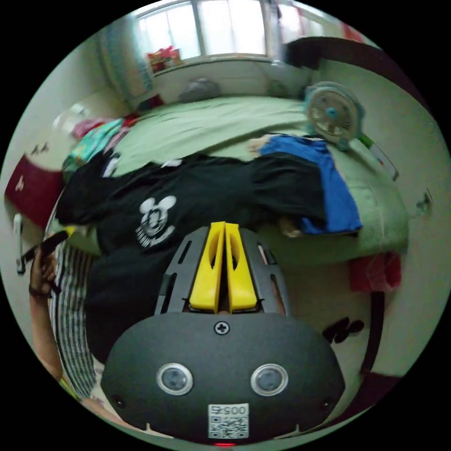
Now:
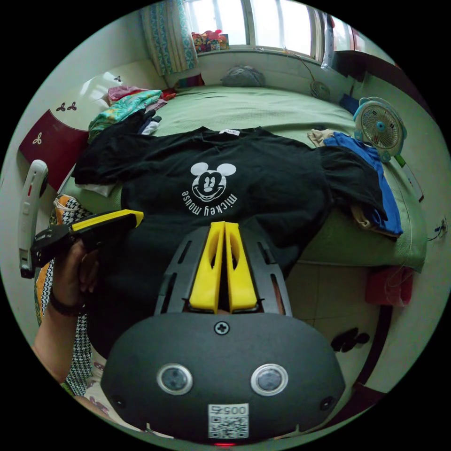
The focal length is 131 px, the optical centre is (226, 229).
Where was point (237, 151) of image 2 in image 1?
[178, 181]
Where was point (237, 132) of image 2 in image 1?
[178, 162]
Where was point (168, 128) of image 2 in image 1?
[126, 163]
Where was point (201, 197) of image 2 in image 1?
[148, 232]
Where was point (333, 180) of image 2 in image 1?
[260, 193]
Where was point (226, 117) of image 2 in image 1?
[174, 144]
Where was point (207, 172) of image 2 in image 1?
[152, 208]
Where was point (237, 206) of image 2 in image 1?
[174, 235]
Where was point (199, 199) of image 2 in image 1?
[147, 234]
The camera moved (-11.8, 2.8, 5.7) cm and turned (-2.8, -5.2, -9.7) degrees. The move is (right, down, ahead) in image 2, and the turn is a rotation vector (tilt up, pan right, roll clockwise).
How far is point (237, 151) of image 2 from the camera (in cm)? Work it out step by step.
Match in image 1: (178, 181)
Lens distortion: too large to triangulate
Depth by eye ≈ 32.1 cm
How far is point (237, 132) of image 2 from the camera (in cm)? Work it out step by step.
Match in image 1: (178, 162)
Lens distortion: too large to triangulate
Depth by eye ≈ 33.9 cm
